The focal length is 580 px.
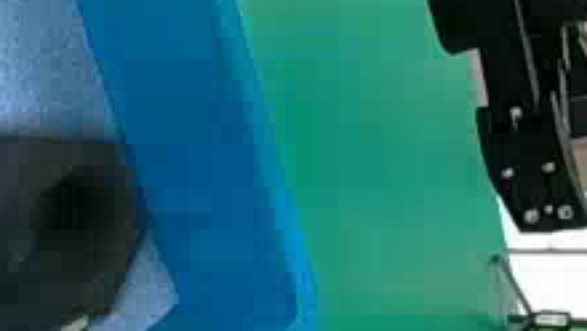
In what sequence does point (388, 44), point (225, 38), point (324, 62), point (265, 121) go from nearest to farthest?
point (225, 38) → point (265, 121) → point (324, 62) → point (388, 44)

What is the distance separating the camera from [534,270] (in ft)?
4.730

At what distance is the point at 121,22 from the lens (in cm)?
31.6

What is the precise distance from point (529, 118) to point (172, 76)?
197mm

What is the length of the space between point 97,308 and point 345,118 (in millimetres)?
348

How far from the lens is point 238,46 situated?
0.296 metres

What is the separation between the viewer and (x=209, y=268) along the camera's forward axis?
13.79 inches

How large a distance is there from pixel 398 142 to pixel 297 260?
0.415 meters

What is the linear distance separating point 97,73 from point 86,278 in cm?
11.4

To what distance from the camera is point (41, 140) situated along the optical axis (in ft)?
0.995

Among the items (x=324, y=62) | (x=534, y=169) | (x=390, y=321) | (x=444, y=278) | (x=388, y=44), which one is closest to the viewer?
(x=534, y=169)

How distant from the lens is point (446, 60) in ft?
3.005

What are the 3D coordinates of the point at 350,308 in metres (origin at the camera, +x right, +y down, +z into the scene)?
(0.058, 0.141, 0.580)

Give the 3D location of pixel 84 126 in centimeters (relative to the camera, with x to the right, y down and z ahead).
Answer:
(-11.5, -2.2, 33.2)

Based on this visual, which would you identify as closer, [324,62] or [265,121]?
[265,121]

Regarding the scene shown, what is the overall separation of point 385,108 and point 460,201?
0.890ft

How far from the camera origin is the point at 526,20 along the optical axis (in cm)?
18.6

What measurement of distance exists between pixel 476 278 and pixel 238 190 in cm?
68.5

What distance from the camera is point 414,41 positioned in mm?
801

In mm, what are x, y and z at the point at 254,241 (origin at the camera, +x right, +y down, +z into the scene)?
(-20, 42, 327)

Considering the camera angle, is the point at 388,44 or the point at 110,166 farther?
the point at 388,44

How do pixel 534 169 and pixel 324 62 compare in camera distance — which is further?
pixel 324 62

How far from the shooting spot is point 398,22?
756mm
